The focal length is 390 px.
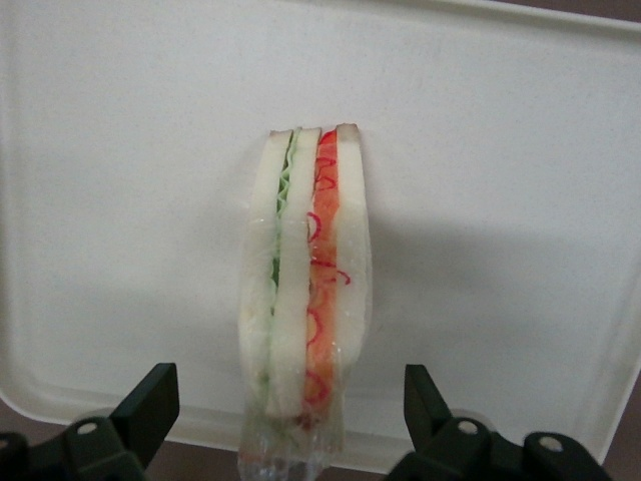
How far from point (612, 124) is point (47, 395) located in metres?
0.37

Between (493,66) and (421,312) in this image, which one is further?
(421,312)

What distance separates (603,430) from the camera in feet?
0.78

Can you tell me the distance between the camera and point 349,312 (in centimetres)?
14.4

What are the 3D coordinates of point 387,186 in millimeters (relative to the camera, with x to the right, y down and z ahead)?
(34, -32, 210)

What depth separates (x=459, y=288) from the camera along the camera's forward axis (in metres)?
0.22

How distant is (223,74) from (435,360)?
0.20 metres

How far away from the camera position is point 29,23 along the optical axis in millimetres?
196

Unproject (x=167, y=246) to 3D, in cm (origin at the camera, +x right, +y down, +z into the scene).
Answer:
(-8.9, 0.0, 22.3)

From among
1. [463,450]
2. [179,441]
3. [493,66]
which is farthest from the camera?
[179,441]

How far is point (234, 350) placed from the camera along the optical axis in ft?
0.78

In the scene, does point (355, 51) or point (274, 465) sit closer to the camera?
point (274, 465)

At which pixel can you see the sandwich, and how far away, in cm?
[304, 280], 15.0 cm

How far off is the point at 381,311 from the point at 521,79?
142 millimetres

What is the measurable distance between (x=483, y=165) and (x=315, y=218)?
101mm

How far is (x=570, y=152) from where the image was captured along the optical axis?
0.661ft

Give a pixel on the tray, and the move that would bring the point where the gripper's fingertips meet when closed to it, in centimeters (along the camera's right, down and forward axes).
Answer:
(500, 150), offset (10.5, -10.2, 3.9)

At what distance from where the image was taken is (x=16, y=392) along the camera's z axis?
0.24 metres

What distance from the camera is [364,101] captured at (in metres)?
0.20
